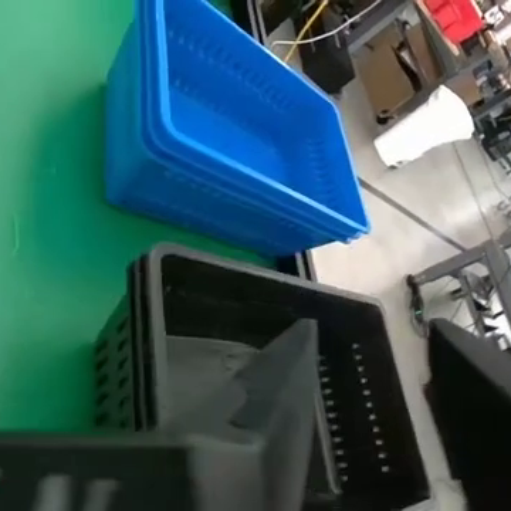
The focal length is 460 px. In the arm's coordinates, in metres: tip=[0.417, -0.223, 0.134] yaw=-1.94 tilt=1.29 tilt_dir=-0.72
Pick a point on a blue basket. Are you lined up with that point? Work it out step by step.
Blue basket: at (209, 175)
Spot straight below the gripper: (82, 469)
Offset right in the picture: about -0.017 m, ignoring height (the point only appears right of the landing spot because of the viewpoint)
Offset up in the picture: about 0.107 m
Picture right, in the arm's axes = (cos(yaw), sin(yaw)) = (cos(-1.94), sin(-1.94)) = (-0.361, -0.933)
Picture up, in the arm's axes = (-sin(yaw), cos(yaw)) = (0.933, -0.361)
Move = offset right * picture right + offset up * picture up = -0.017 * (-0.361, -0.933) + 0.107 * (0.933, -0.361) = (0.106, -0.023) m
Target = tip + move = (0.417, -0.223) + (0.106, -0.023) = (0.523, -0.246) m
Distance to move = sqrt(0.106^2 + (-0.023)^2) = 0.108 m
Lined up (within 0.02 m)? 0.108 >= 0.02, so no
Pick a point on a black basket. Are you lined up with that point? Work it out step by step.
Black basket: at (206, 297)
Spot straight below the gripper: (82, 469)
Offset right in the picture: about 0.012 m
Offset up in the picture: about 0.069 m
Picture right, in the arm's axes = (cos(yaw), sin(yaw)) = (cos(-1.94), sin(-1.94)) = (-0.361, -0.933)
Picture up, in the arm's axes = (-sin(yaw), cos(yaw)) = (0.933, -0.361)
Move = offset right * picture right + offset up * picture up = 0.012 * (-0.361, -0.933) + 0.069 * (0.933, -0.361) = (0.060, -0.036) m
Target = tip + move = (0.417, -0.223) + (0.060, -0.036) = (0.477, -0.259) m
Distance to move = sqrt(0.060^2 + (-0.036)^2) = 0.070 m
Lined up (within 0.02 m)? 0.070 >= 0.02, so no
